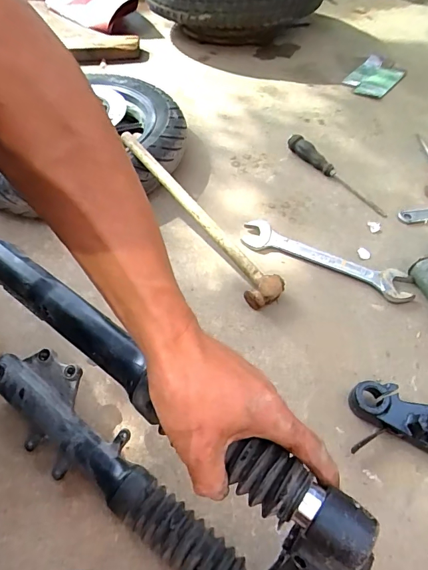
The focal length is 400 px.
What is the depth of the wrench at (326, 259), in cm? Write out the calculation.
Edges: (248, 232), (415, 295)
Physical size across the view ≈ 28.7 cm
Size in pixels = √((415 − 248)² + (295 − 232)²) = 178 px
Depth = focal length × physical size / size in pixels = 400 × 28.7 / 178 = 64.5 cm
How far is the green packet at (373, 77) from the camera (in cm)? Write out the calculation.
Edges: (342, 83), (405, 72)
Physical size across the view ≈ 16.1 cm
Size in pixels = √((405 − 342)² + (83 − 72)²) = 64 px
Depth = focal length × physical size / size in pixels = 400 × 16.1 / 64 = 100.6 cm
